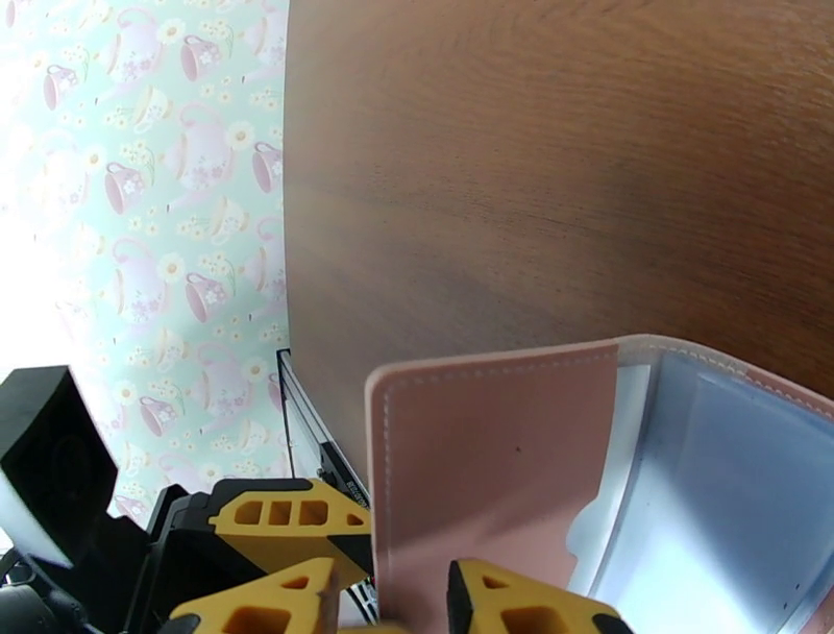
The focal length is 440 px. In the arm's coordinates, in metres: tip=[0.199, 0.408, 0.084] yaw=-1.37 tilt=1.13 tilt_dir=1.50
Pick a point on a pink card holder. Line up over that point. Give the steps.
Pink card holder: pixel (646, 473)
Where the gripper would land: (506, 530)
Error right in the picture ≈ 0.010 m
Error up in the picture ≈ 0.005 m
Picture right, in the arm's axes = (cos(yaw), sin(yaw)) = (cos(-1.37), sin(-1.37)) = (0.199, -0.980)
Picture up, in the arm's axes = (-sin(yaw), cos(yaw)) = (0.980, 0.199)
Move = error right × picture right + error up × picture up = 0.010 × (0.199, -0.980) + 0.005 × (0.980, 0.199) = (0.007, -0.009) m
Goal = tip + move = (0.199, 0.408) + (0.007, -0.009) = (0.206, 0.399) m
Length of the move = √(0.007² + (-0.009)²) = 0.011 m
Lined up before moving (within 0.02 m)? 0.011 < 0.02, so yes
